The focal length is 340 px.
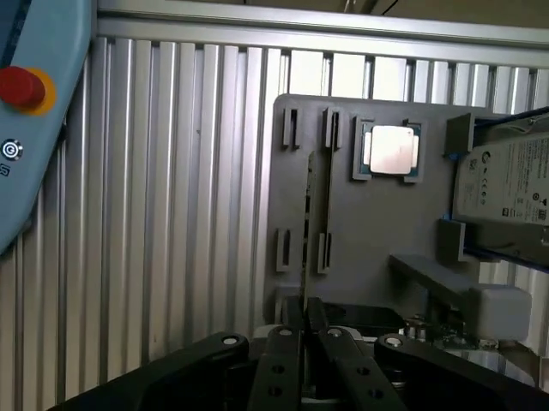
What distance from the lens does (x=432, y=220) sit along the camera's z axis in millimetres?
318

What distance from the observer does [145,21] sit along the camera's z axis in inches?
11.99

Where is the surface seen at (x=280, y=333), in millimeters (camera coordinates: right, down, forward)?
(2, 41, 111)

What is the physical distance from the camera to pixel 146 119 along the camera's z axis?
0.310 m

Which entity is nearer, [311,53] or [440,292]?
[440,292]

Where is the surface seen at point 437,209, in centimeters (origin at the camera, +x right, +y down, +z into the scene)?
(15.4, 0.0, 31.7)

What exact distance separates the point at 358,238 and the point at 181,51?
238mm

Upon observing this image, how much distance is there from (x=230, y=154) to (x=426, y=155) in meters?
0.183

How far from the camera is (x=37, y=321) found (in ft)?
1.037

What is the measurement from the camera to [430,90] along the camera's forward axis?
320 millimetres

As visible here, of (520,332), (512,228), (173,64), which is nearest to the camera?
(520,332)

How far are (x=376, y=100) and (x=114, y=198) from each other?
0.259 meters

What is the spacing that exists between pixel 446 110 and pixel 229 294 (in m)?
0.268

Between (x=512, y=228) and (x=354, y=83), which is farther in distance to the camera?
(x=354, y=83)

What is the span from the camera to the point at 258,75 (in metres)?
0.312

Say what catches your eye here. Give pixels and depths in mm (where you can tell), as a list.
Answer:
- ram (310, 205)
- processor (390, 150): 299 mm
- hard drive (506, 180): 247 mm
- grey holder (360, 240): 316 mm
- red button (21, 86): 245 mm

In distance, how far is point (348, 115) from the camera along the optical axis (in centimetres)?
30.9

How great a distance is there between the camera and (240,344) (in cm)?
10.0
